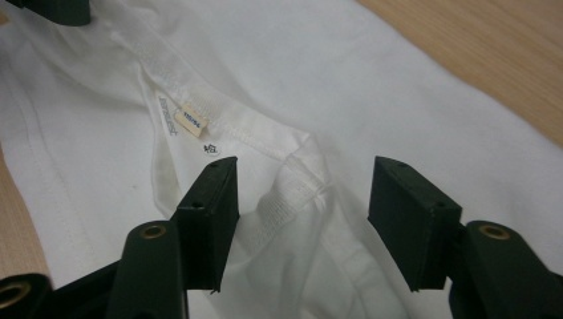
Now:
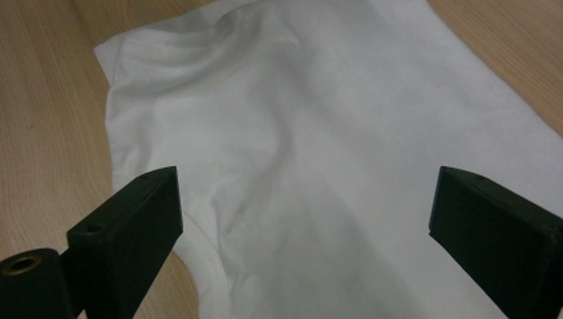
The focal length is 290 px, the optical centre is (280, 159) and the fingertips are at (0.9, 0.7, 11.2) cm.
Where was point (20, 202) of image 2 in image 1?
out of view
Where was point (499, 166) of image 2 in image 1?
[362, 92]
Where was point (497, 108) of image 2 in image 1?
[359, 35]
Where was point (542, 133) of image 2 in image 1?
[406, 53]
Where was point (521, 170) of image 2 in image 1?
[384, 93]
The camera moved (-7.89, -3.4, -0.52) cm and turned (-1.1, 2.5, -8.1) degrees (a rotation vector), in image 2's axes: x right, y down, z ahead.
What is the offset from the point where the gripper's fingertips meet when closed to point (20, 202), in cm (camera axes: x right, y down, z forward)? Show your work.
In image 1: out of view, so can't triangulate
Depth by eye ≈ 15.2 cm
Right of the camera ≈ -13.8 cm
Down from the camera ≈ 2.3 cm
Offset = (right, down, depth) − fingertips = (-13.8, 2.3, 15.2) − (0.9, 0.7, 11.2) = (-14.7, 1.6, 4.0) cm
Is that point where the fingertips would close? no
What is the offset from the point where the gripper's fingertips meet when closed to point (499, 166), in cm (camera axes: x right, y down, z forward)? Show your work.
In image 1: (362, 92)
Lens distortion: small
With the camera's turn undone = (362, 92) rotated by (1.1, -2.5, 8.1) degrees = (358, 98)
Disparity in x = 358 − 499 = -141 px
Pixels from centre = 358 − 280 = 78 px
Depth = (focal length × move right − pixels from centre × move ahead) ÷ disparity = (290 × (-7.89) − 78 × (-0.52)) ÷ (-141) = (-2288.1 − (-40.56)) ÷ (-141) = -2247.54 ÷ (-141) = 15.9 cm
Right of the camera = (x − centre x) × depth ÷ focal length = (499 − 280) × 15.9 ÷ 290 = 12.0 cm
Down from the camera = (y − centre y) × depth ÷ focal length = (166 − 159) × 15.9 ÷ 290 = 0.4 cm
Offset = (right, down, depth) − fingertips = (12.0, 0.4, 15.9) − (0.9, 0.7, 11.2) = (11.1, -0.3, 4.7) cm
Is that point where the fingertips would close? no
